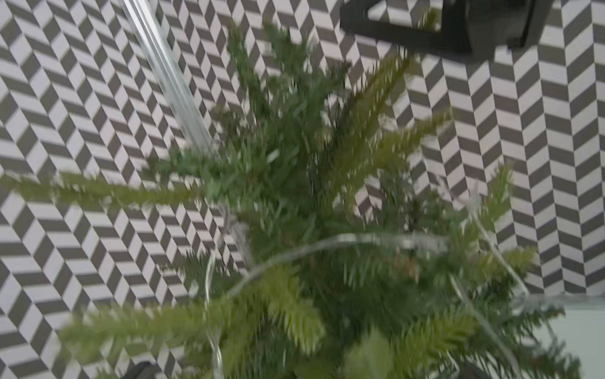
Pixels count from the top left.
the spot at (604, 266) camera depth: 18 in
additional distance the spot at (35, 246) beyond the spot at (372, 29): 7 in
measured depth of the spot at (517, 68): 16 in
